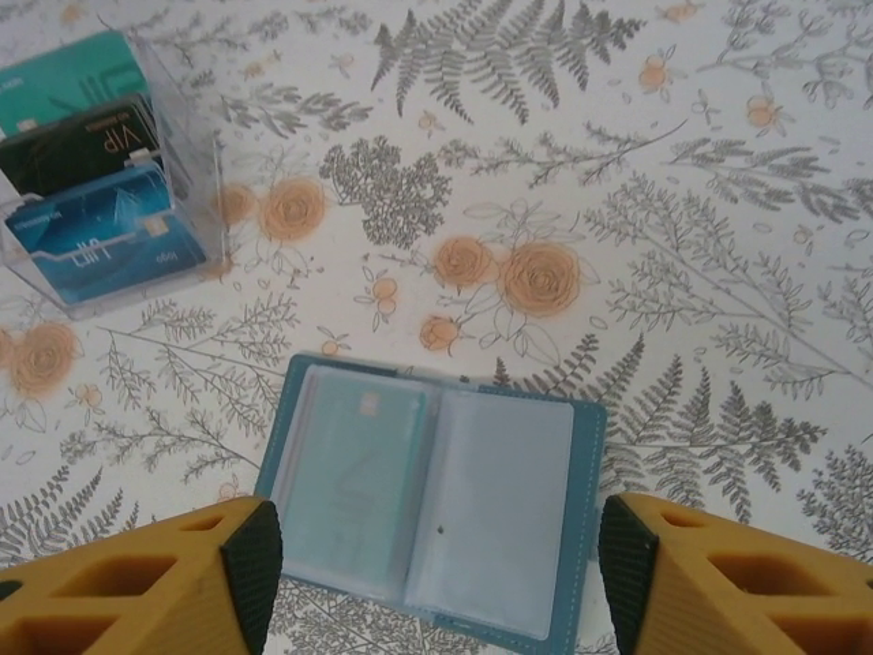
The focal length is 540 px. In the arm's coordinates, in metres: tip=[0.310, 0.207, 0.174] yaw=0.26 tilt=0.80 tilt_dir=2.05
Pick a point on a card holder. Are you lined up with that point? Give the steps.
Card holder: at (498, 505)
Where the gripper would land if lowered vertically: (515, 512)
Offset right in the image ~ -0.007 m
Offset up in the image ~ 0.003 m
Image right, in the arm's axes = (cos(yaw), sin(yaw)) = (cos(0.26), sin(0.26)) = (0.966, 0.257)
Image up, in the arm's axes = (-sin(yaw), cos(yaw)) = (-0.257, 0.966)
Move = offset right * image right + offset up * image up = -0.007 * (0.966, 0.257) + 0.003 * (-0.257, 0.966) = (-0.008, 0.001) m
Goal = tip + move = (0.310, 0.207) + (-0.008, 0.001) = (0.302, 0.208) m
Distance to move = sqrt((-0.008)**2 + 0.001**2) = 0.008 m
Lined up (within 0.02 m)? 0.008 < 0.02, so yes
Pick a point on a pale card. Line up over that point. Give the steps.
Pale card: at (358, 478)
Where the gripper would land if lowered vertically: (515, 512)
Offset right in the image ~ -0.071 m
Offset up in the image ~ 0.015 m
Image right, in the arm's axes = (cos(yaw), sin(yaw)) = (cos(0.26), sin(0.26)) = (0.966, 0.257)
Image up, in the arm's axes = (-sin(yaw), cos(yaw)) = (-0.257, 0.966)
Move = offset right * image right + offset up * image up = -0.071 * (0.966, 0.257) + 0.015 * (-0.257, 0.966) = (-0.072, -0.004) m
Goal = tip + move = (0.310, 0.207) + (-0.072, -0.004) = (0.238, 0.203) m
Distance to move = sqrt((-0.072)**2 + (-0.004)**2) = 0.072 m
Lined up before the move (within 0.02 m)? 0.072 >= 0.02, so no
